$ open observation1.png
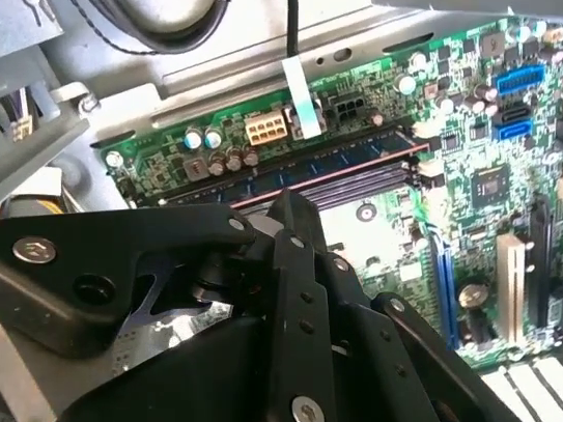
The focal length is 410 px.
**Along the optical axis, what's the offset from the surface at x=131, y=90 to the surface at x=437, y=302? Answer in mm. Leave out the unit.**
72

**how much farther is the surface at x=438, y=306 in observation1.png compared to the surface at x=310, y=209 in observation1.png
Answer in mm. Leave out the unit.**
120

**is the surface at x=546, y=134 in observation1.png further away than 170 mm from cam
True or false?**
true

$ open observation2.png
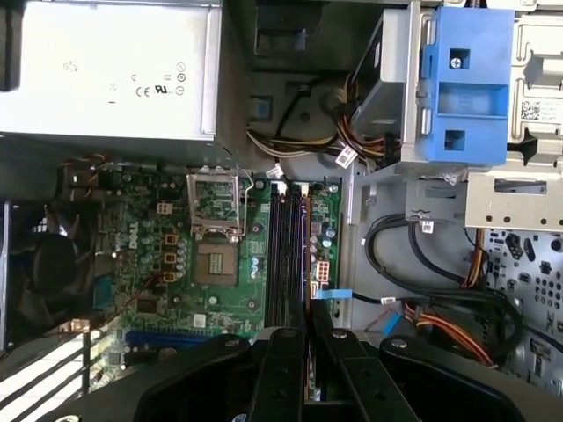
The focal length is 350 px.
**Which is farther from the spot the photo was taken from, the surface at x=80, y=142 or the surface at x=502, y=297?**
surface at x=502, y=297

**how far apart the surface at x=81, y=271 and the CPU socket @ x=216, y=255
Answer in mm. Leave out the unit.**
115

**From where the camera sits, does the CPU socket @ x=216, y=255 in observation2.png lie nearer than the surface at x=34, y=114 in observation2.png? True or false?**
false

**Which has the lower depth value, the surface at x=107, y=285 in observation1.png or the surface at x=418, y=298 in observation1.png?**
surface at x=107, y=285 in observation1.png

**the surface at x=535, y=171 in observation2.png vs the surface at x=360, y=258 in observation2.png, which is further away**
surface at x=360, y=258 in observation2.png

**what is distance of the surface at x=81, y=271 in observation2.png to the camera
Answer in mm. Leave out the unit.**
279

